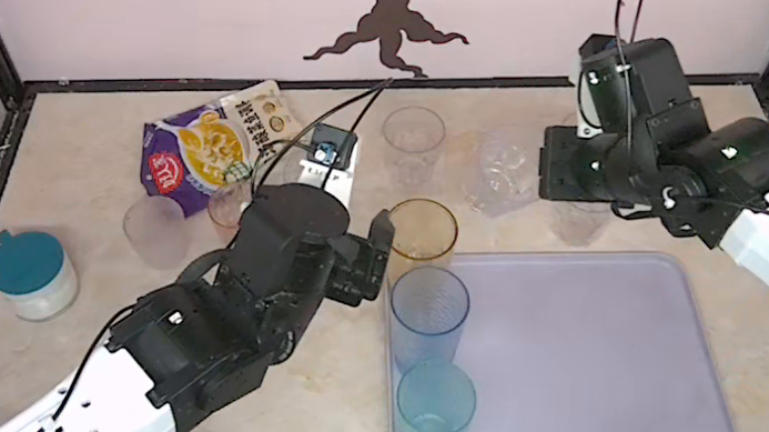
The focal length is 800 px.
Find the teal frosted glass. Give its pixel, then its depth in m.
(436, 402), 0.888 m
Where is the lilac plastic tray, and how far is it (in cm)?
(596, 364), 92.5 cm
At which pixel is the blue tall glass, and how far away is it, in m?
(429, 302), 0.901 m
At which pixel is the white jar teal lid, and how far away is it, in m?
(27, 267), 0.951 m
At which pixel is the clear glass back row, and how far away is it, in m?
(414, 133), 1.137 m
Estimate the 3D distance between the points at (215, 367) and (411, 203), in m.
0.453
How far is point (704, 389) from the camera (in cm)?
93.0
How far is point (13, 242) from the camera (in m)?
0.963
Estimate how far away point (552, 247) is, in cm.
106.9
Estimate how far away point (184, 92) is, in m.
1.257
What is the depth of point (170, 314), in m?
0.517
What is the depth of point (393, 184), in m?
1.104
